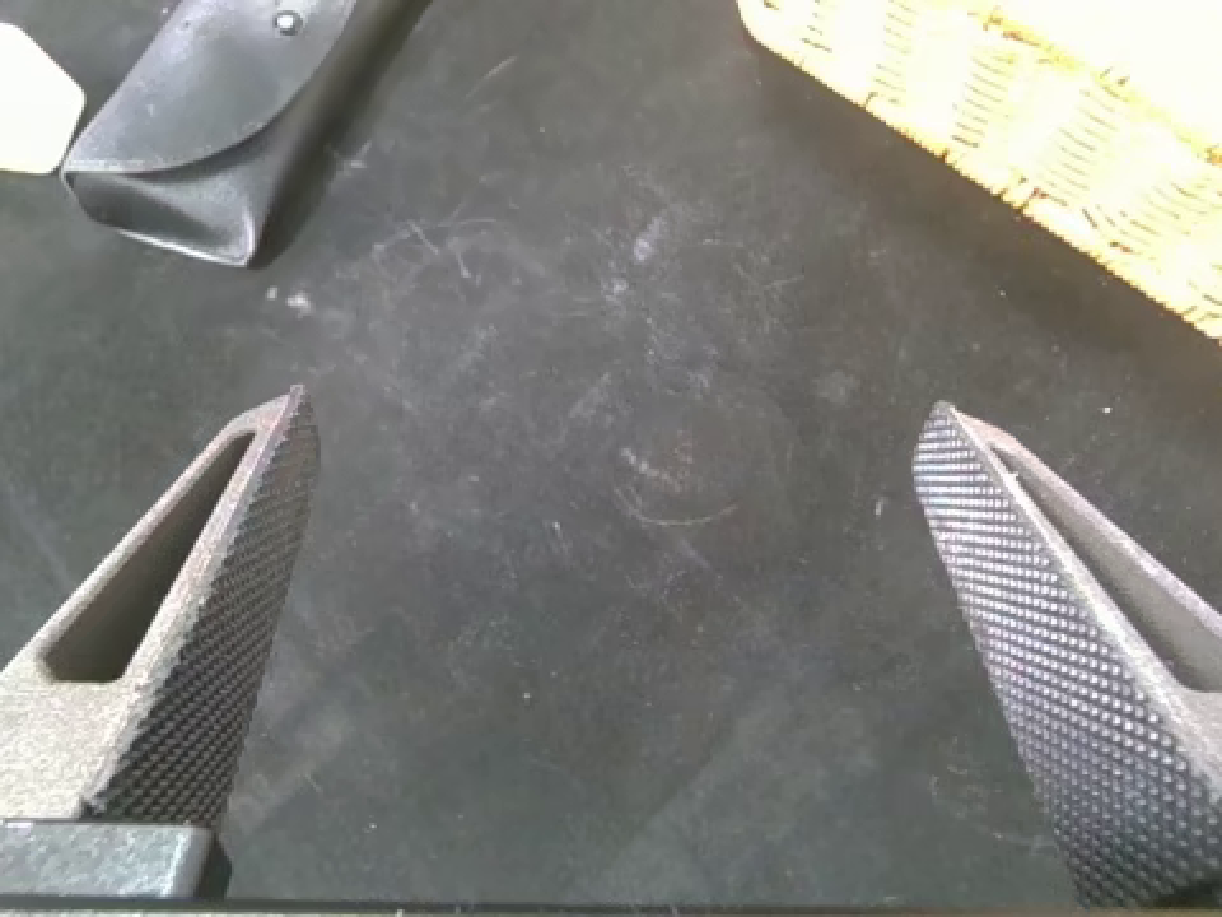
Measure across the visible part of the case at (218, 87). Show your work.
Actual size ≈ 7.0 cm
Edge pixels: (150, 44), (313, 148)
Apparent size = √((313 − 150)² + (148 − 44)²) = 193 px
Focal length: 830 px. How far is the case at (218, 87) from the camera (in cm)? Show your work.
Distance from the camera = focal length × actual size ÷ apparent size = 830 × 7.0 ÷ 193 = 30.1 cm
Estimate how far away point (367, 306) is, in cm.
29.7
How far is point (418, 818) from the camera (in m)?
0.248
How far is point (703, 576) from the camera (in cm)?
25.3
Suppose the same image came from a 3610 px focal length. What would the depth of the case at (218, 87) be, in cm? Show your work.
Distance from the camera = focal length × actual size ÷ apparent size = 3610 × 7.0 ÷ 193 = 130.9 cm
